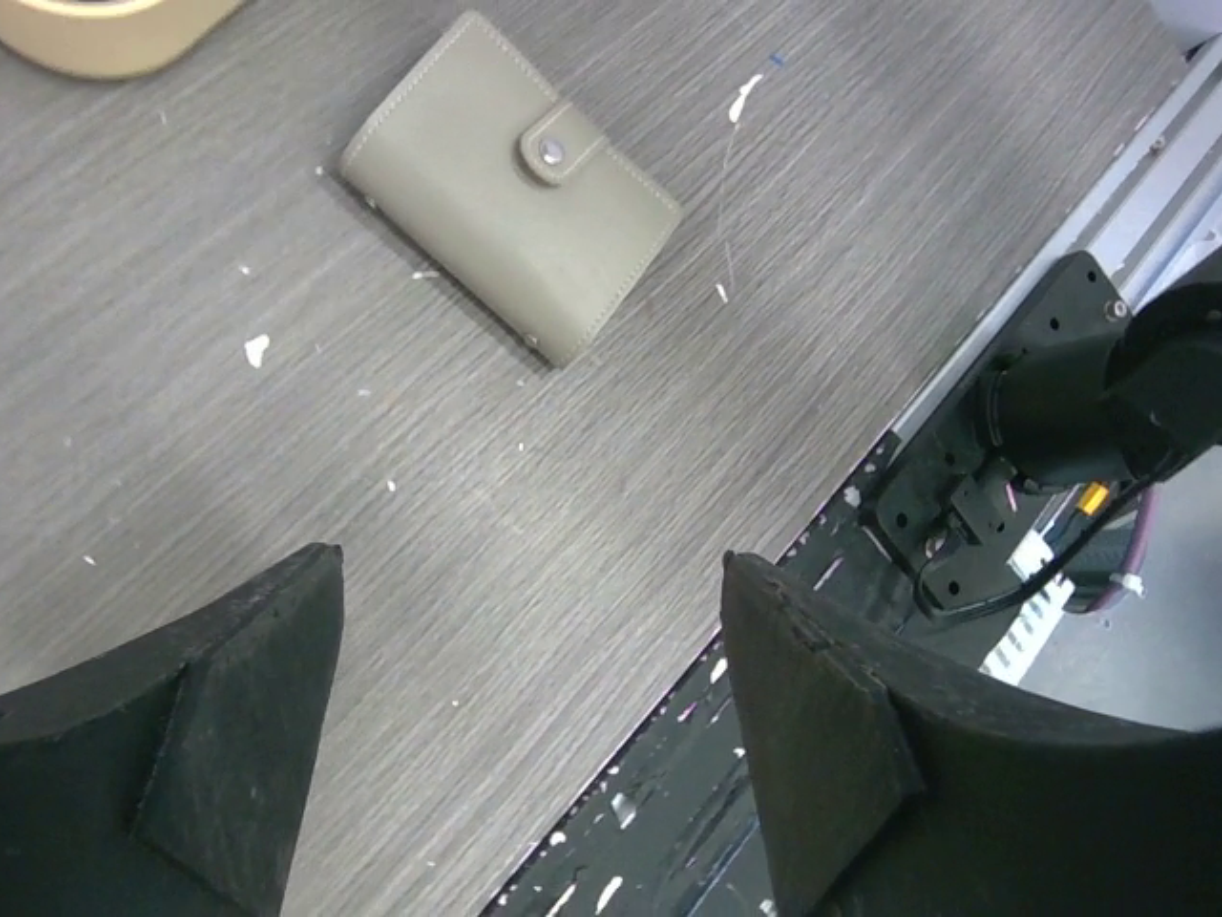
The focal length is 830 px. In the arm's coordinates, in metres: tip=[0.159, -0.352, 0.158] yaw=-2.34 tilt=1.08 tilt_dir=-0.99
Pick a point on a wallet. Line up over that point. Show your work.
Wallet: pixel (480, 157)
Spot straight below the gripper: (383, 581)
Gap right in the picture ≈ 0.021 m
Gap up in the picture ≈ 0.140 m
Picture right, in the arm's axes = (cos(yaw), sin(yaw)) = (cos(-2.34), sin(-2.34)) = (-0.696, -0.718)
Picture up, in the arm's axes = (-sin(yaw), cos(yaw)) = (0.718, -0.696)
Move = gap right × picture right + gap up × picture up = 0.021 × (-0.696, -0.718) + 0.140 × (0.718, -0.696) = (0.086, -0.113) m
New position = tip + move = (0.159, -0.352) + (0.086, -0.113) = (0.245, -0.465) m
Distance to move = √(0.086² + (-0.113)²) = 0.142 m
Lined up already (within 0.02 m)? 0.142 ≥ 0.02, so no
